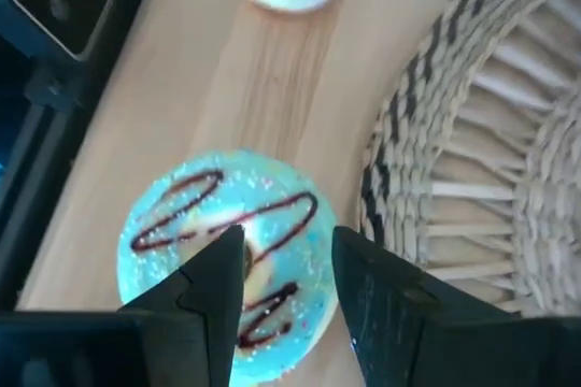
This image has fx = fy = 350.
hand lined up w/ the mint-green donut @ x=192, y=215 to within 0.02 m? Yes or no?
No
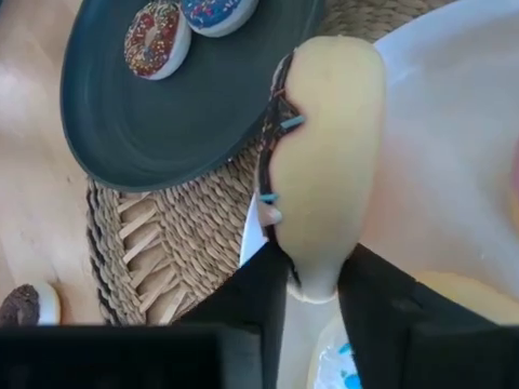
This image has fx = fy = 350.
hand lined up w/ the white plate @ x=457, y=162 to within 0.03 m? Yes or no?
No
